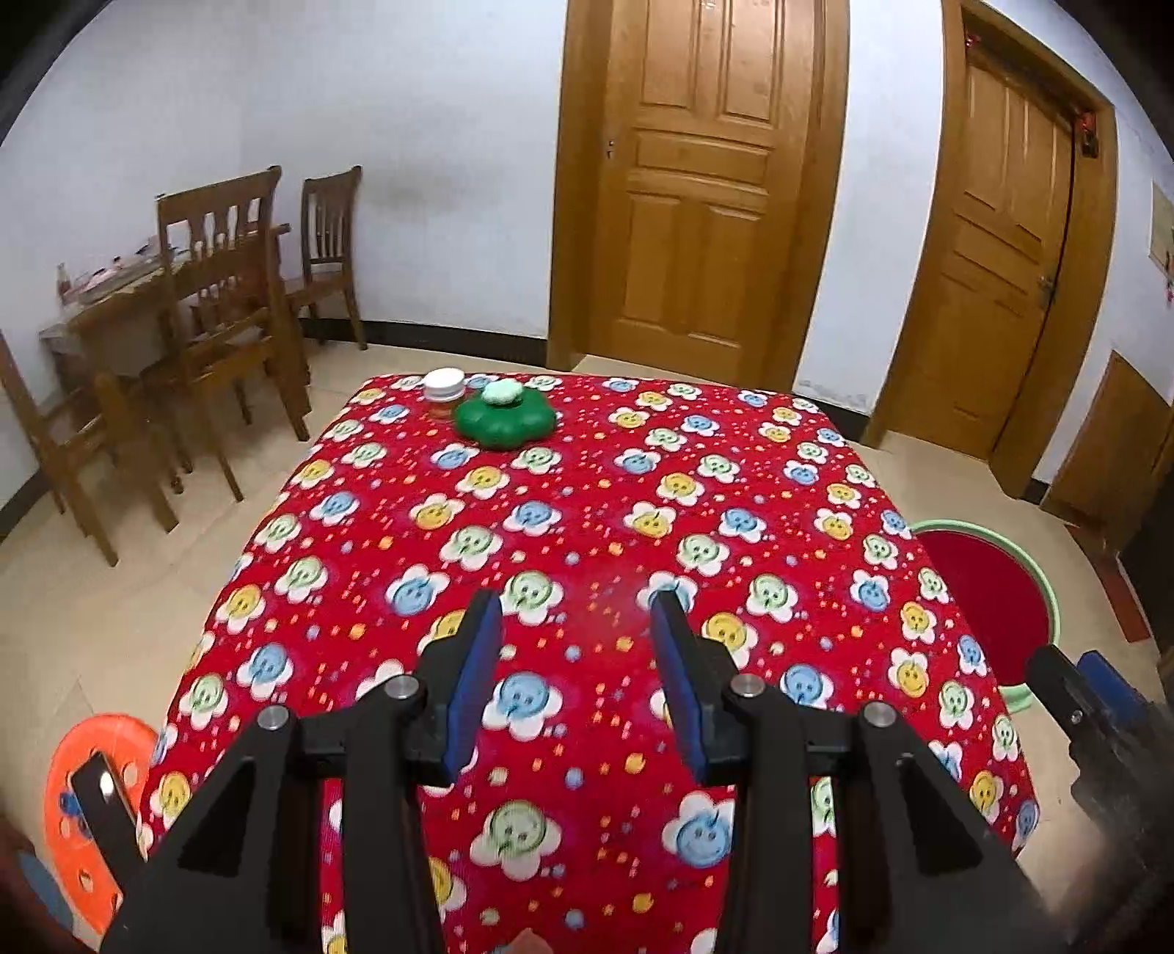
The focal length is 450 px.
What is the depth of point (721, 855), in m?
0.15
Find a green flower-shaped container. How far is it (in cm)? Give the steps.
Position in the image: (527, 419)
Opposite edges: (455, 427), (554, 411)
Span in pixels = √((554 - 455)² + (427 - 411)²) = 100 px
Real span ≈ 9.3 cm
Depth = focal length × real span / span in pixels = 450 × 9.3 / 100 = 41.9 cm
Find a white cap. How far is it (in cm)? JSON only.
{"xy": [446, 382], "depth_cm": 41.2}
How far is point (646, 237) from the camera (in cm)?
159.3
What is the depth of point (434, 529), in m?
0.31
